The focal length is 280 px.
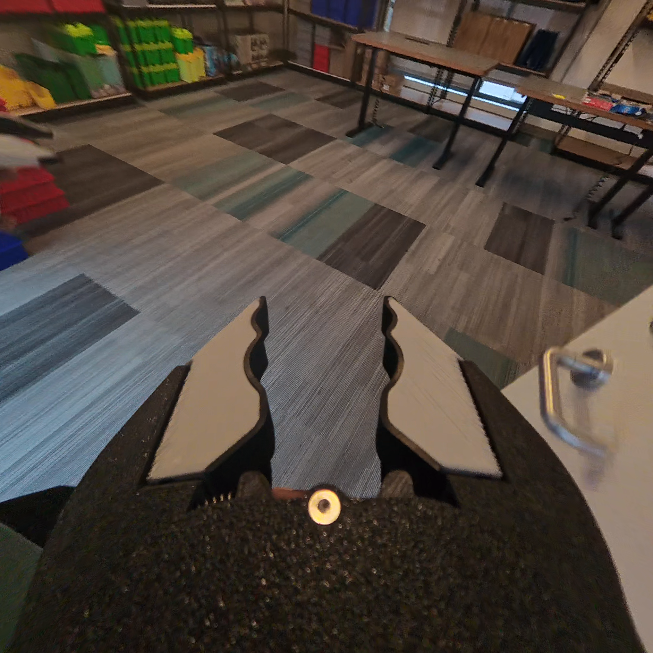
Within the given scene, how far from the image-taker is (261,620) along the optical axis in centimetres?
3.9

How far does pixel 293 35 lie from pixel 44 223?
16.115 ft

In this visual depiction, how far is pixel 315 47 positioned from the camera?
13.994 ft

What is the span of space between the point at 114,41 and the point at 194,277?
3.092 meters

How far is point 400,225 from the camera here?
2183 mm

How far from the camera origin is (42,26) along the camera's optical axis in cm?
242.2

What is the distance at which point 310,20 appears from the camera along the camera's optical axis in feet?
13.451

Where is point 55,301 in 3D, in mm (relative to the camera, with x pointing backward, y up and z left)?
(-1411, 126, 1360)

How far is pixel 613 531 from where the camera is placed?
275 mm

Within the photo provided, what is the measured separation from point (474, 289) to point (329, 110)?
3240 mm

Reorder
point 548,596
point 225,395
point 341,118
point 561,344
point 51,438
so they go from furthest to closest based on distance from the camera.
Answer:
point 341,118 > point 561,344 > point 51,438 > point 225,395 > point 548,596

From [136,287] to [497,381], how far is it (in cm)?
197.0

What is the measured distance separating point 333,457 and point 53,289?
164.5cm

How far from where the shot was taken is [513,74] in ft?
11.401

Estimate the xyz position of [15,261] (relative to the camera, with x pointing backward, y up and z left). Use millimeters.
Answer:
(-1518, 351, 1679)

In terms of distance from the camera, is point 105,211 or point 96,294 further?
point 105,211

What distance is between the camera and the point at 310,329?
148.1 cm

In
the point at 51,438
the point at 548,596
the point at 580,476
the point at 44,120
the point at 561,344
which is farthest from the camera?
the point at 44,120

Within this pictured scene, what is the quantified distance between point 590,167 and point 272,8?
469.1 cm

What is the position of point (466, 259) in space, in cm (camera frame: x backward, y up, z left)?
(-202.3, 48.6, -101.5)

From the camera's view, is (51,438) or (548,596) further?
(51,438)

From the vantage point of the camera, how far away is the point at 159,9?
278.3cm

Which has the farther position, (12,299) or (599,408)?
(12,299)
